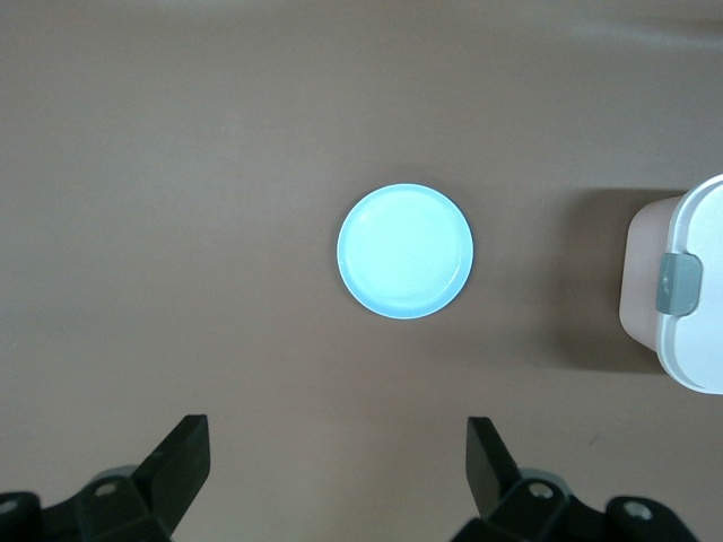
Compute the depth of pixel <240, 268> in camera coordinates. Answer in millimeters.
Approximately 629 mm
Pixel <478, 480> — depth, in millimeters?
Approximately 138 mm
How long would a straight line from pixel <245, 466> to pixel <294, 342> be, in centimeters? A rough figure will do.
Approximately 21 cm
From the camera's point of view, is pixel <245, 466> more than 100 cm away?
No
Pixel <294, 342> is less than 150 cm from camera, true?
Yes
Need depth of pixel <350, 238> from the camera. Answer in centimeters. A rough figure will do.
Approximately 61 cm
